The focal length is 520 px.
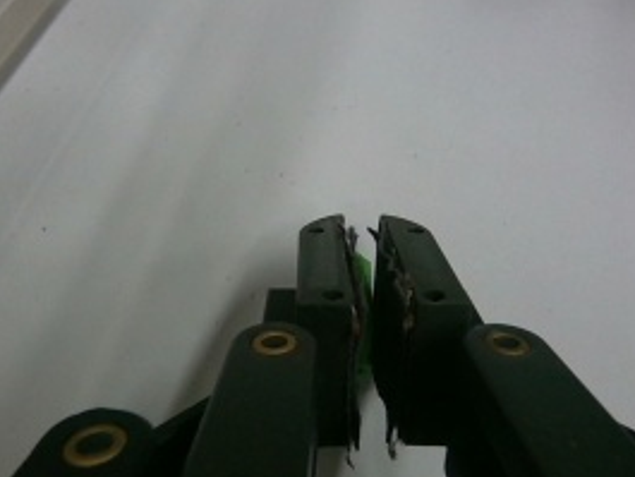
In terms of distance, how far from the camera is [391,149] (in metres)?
0.132

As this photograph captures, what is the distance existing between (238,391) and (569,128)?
13.1cm

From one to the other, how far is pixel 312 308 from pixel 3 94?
9.2cm

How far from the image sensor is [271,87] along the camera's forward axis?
0.437 ft

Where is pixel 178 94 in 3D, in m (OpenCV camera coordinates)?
(-0.034, -0.035, 0.126)

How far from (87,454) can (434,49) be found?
0.138 m

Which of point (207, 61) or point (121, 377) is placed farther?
point (207, 61)

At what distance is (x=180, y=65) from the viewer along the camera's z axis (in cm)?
13.0

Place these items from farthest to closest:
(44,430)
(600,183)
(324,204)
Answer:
(600,183)
(324,204)
(44,430)

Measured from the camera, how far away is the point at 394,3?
0.157 m

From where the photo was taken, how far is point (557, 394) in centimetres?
6.0

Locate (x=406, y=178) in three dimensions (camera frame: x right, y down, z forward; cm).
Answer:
(2.2, -1.5, 12.9)

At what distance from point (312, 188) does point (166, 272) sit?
0.039 m

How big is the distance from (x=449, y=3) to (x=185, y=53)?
3.35 inches

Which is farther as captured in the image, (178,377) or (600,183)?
(600,183)

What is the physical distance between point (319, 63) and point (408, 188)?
0.043 metres

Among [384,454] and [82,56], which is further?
[82,56]

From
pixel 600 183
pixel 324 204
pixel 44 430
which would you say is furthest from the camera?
pixel 600 183

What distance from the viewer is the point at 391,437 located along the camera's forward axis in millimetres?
98

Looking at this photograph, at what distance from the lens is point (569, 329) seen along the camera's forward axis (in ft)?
0.393

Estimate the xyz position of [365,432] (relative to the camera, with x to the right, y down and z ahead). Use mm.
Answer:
(9, 36, 96)

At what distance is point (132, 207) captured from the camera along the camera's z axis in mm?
110

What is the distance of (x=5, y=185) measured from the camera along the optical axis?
10.6cm
